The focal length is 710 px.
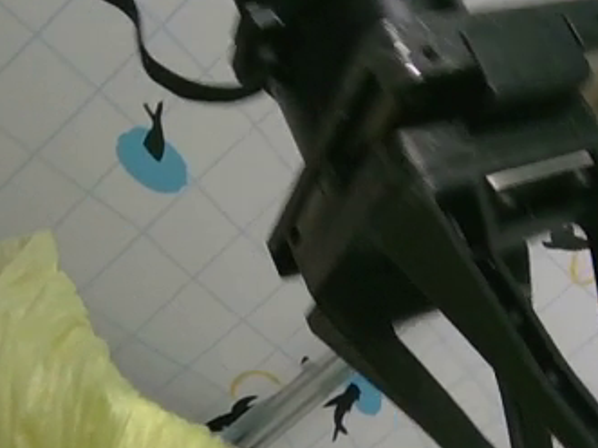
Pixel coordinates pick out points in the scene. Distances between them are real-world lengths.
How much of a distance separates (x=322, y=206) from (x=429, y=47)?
0.050m

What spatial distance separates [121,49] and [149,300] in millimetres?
280

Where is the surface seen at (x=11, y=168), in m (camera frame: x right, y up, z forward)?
(-0.268, 0.051, 0.670)

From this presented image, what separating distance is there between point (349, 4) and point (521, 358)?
9.3 centimetres

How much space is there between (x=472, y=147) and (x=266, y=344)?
2.523 feet

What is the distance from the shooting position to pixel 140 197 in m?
0.728

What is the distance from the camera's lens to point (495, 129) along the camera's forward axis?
141 millimetres

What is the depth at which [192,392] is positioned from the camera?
88.4 centimetres

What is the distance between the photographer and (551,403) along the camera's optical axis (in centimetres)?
13.7

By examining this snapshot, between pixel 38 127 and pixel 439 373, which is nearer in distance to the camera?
pixel 38 127

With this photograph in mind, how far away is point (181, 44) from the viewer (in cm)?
66.8

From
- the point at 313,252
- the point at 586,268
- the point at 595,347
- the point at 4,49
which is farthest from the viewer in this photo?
the point at 586,268

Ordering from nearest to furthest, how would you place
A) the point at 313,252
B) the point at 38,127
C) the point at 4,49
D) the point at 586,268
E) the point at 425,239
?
the point at 425,239 < the point at 313,252 < the point at 4,49 < the point at 38,127 < the point at 586,268

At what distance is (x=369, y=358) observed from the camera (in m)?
0.172

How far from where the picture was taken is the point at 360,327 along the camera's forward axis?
0.575 feet

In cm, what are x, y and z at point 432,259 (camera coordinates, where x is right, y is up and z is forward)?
(2.6, -0.7, 13.8)

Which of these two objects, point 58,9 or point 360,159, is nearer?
point 360,159

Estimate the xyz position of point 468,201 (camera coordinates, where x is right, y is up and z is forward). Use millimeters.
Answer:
(33, 4, 136)

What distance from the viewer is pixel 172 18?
25.75 inches

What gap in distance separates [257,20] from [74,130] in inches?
20.92

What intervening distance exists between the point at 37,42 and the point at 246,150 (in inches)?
8.79

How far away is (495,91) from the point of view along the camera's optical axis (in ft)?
0.452
